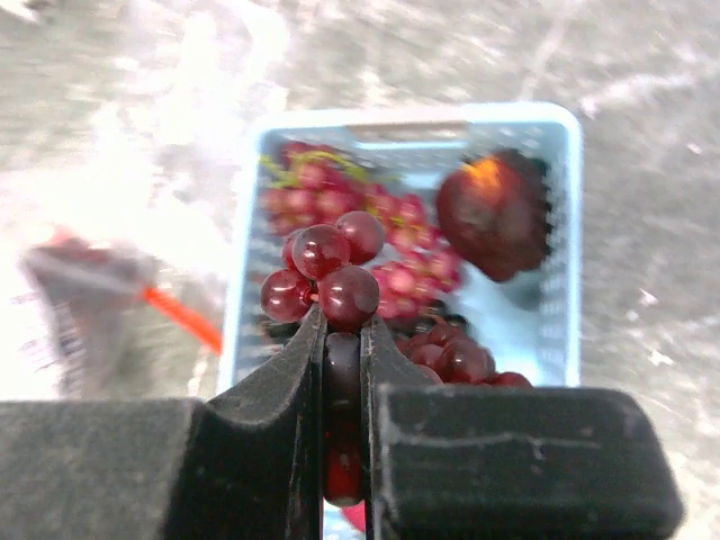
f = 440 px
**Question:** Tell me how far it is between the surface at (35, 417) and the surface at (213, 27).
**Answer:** 48.1 cm

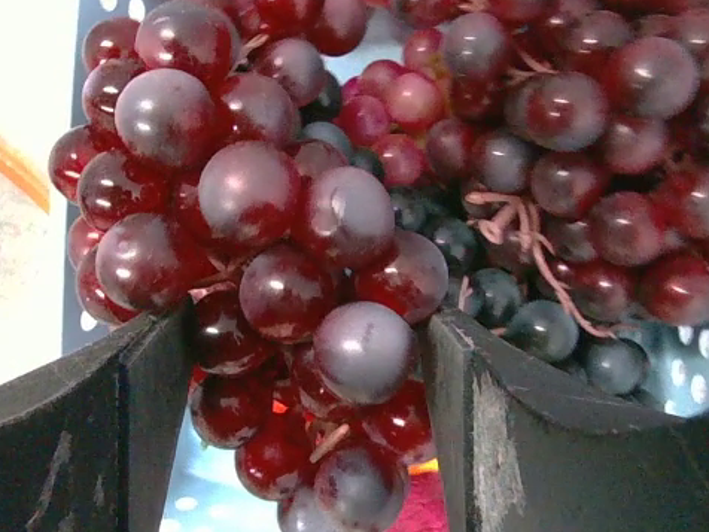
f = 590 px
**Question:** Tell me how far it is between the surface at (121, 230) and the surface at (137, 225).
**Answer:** 0.4 cm

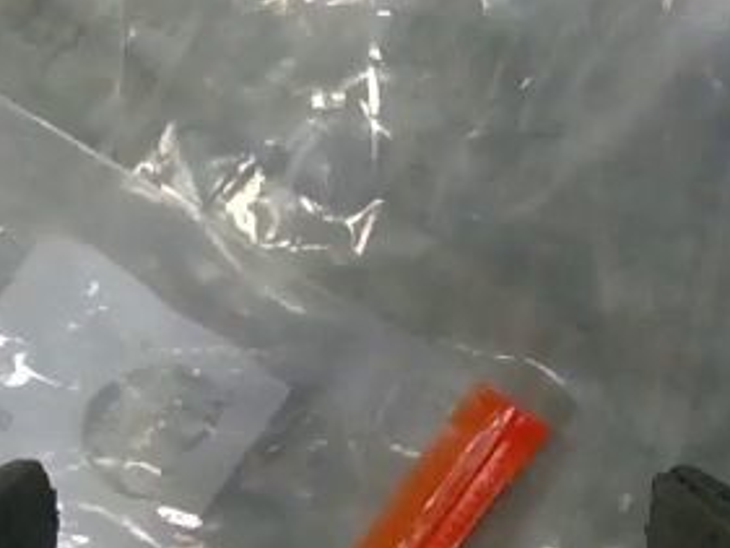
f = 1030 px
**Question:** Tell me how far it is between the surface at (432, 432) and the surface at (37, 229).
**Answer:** 7.9 cm

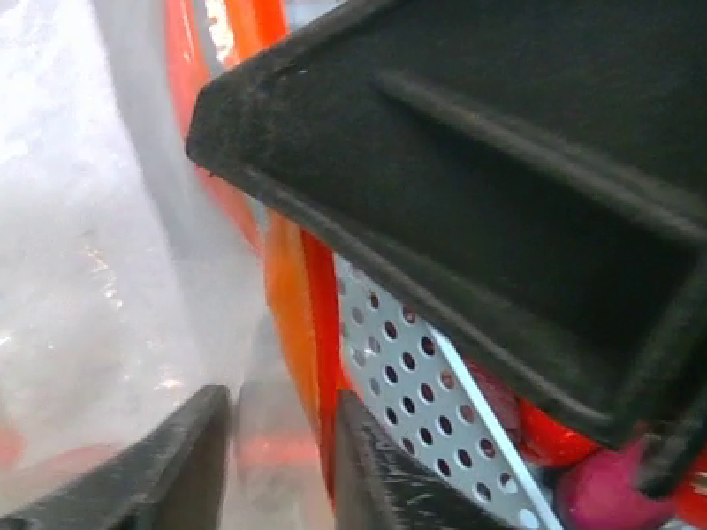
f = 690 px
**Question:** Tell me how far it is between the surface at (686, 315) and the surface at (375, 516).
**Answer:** 4.4 cm

